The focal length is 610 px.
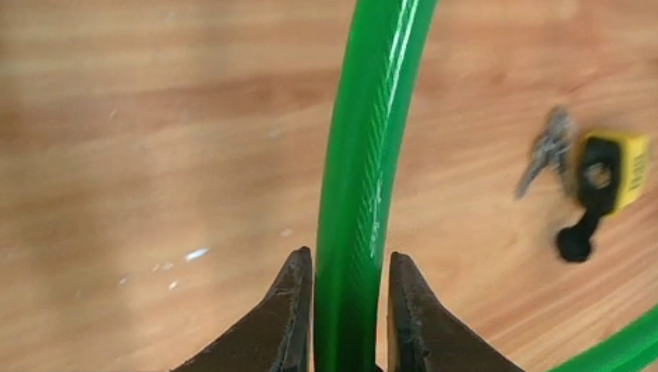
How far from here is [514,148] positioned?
319mm

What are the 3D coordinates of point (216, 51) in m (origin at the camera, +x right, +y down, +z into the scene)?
(-0.039, -0.047, 0.216)

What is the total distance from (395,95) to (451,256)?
22.1 cm

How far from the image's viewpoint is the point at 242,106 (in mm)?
225

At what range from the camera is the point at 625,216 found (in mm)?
397

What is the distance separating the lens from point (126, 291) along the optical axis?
0.211m

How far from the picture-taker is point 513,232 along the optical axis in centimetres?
32.9

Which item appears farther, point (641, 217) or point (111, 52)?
point (641, 217)

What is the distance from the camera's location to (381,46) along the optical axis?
0.093m

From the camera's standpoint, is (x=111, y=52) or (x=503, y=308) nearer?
(x=111, y=52)

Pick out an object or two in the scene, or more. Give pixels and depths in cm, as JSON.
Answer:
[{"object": "green lock", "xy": [374, 91], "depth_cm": 9.4}]

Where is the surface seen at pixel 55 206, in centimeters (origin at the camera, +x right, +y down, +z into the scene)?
(-8.5, 0.6, 19.4)

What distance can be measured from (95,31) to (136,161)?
0.043 m

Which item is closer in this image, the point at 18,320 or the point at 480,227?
the point at 18,320

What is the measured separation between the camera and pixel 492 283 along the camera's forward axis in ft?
1.067

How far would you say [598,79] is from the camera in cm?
35.5

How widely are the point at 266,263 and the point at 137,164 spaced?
0.212 feet
